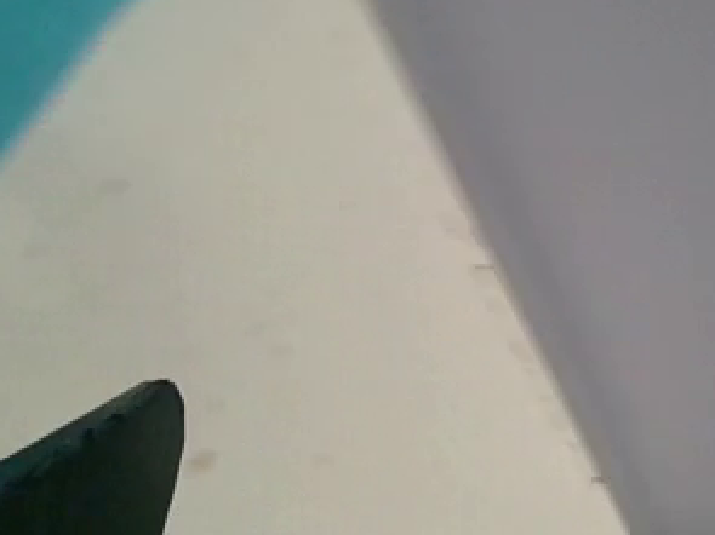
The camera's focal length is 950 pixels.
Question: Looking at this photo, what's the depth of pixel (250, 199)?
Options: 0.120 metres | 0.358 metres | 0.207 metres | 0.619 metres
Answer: 0.358 metres

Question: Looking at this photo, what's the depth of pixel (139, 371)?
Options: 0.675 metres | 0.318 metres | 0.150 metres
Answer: 0.318 metres

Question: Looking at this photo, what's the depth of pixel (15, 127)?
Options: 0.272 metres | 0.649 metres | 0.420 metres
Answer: 0.272 metres

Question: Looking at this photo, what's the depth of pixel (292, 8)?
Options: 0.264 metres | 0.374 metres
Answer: 0.374 metres

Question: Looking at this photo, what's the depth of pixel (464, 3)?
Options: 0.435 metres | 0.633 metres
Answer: 0.435 metres

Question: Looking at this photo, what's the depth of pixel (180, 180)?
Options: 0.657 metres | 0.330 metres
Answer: 0.330 metres

